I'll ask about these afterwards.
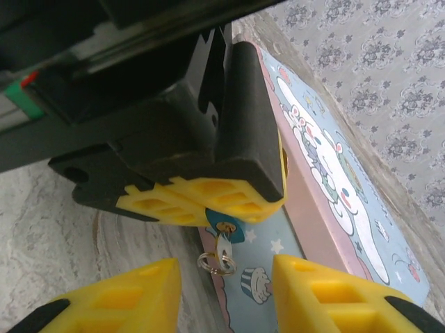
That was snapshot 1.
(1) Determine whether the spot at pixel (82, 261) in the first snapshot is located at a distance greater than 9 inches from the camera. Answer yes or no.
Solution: No.
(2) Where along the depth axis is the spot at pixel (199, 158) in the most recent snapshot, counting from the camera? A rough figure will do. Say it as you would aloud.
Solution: Three inches.
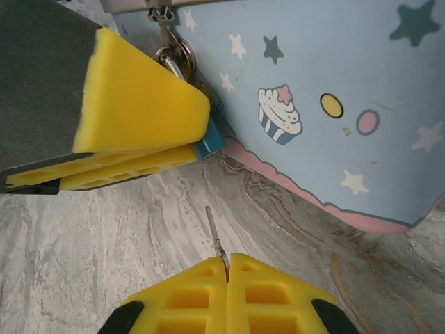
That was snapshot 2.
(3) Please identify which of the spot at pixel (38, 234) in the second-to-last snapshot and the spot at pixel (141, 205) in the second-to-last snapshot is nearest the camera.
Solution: The spot at pixel (141, 205) in the second-to-last snapshot.
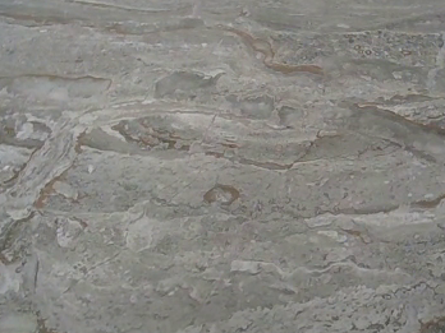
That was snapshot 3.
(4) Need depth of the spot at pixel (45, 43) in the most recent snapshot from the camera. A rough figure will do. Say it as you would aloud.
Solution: Twelve inches.
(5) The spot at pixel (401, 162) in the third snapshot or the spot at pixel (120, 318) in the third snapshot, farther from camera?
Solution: The spot at pixel (401, 162) in the third snapshot.
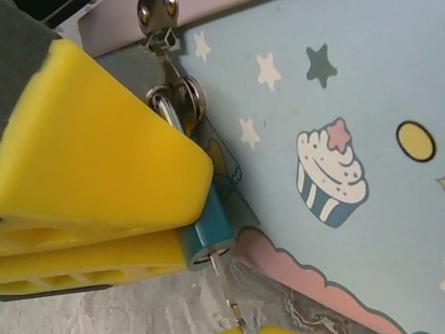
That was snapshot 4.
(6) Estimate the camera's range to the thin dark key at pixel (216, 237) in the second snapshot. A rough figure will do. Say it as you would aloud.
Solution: Six inches.
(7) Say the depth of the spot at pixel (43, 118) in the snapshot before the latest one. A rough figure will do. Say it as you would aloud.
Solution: Ten inches.
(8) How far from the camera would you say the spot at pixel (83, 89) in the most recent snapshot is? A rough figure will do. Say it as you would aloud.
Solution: Three inches.
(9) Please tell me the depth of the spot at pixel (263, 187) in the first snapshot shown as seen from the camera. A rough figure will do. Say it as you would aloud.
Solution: Three inches.
